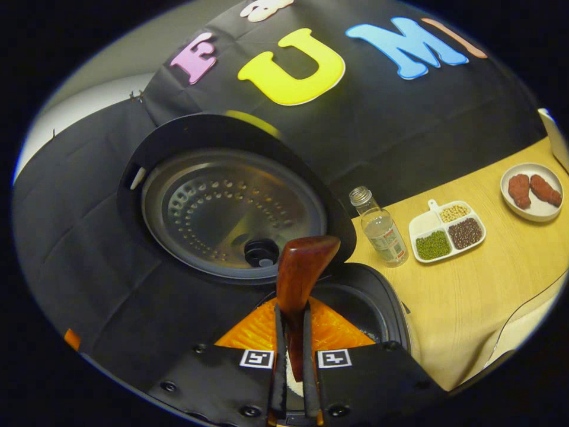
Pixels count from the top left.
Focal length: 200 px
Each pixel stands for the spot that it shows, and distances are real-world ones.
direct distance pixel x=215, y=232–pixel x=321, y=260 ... 13.5 cm
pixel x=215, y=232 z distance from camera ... 19.3 cm
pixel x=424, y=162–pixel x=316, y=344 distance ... 62.8 cm
